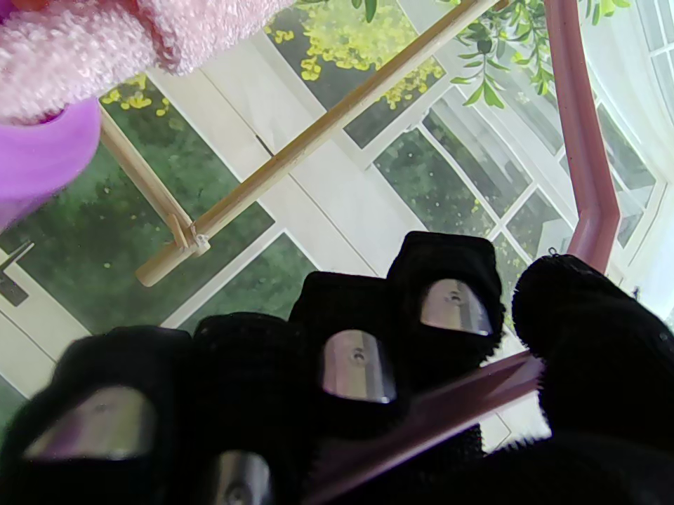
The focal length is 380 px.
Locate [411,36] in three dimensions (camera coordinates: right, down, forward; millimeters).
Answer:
(97, -281, 505)

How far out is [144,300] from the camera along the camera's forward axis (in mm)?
392

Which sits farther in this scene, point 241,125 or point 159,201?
point 241,125

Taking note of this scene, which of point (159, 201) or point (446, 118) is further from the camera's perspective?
point (446, 118)

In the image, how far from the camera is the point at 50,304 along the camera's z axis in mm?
362

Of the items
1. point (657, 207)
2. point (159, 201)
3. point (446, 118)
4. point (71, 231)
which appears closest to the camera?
point (159, 201)

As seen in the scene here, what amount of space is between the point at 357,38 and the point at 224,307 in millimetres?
366

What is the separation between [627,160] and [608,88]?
0.112m

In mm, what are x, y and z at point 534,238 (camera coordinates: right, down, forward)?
(275, -19, 550)

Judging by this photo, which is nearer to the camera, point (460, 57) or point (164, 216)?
point (164, 216)

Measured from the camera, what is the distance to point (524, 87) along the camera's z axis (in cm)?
57.3

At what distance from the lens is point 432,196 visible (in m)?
0.505

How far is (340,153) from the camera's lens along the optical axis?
470 mm

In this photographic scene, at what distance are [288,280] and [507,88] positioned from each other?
0.420 metres

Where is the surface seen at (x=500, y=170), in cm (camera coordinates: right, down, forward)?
(22.6, -11.3, 54.3)

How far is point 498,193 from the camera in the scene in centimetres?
53.7

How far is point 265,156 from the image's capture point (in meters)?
0.447

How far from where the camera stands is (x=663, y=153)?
649 millimetres

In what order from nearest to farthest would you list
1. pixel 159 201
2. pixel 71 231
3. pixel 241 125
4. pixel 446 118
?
pixel 159 201 → pixel 71 231 → pixel 241 125 → pixel 446 118

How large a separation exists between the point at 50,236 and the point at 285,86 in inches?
11.79

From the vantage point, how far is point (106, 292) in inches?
14.92

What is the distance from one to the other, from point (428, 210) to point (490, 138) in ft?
0.481

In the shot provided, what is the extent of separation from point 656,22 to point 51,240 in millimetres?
869
